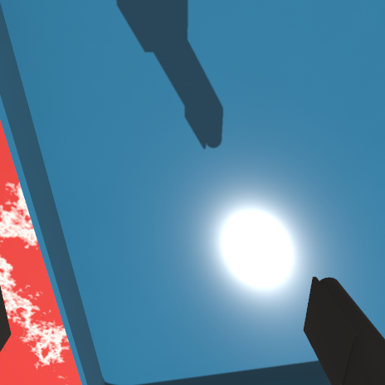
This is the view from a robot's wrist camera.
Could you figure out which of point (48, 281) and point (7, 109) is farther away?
point (48, 281)

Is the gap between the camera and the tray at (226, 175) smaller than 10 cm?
no

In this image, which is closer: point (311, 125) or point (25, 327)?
point (311, 125)

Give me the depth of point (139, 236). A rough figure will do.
17 cm

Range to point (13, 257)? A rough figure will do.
17 cm

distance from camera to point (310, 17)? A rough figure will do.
14 cm

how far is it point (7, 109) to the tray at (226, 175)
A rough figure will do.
10 cm

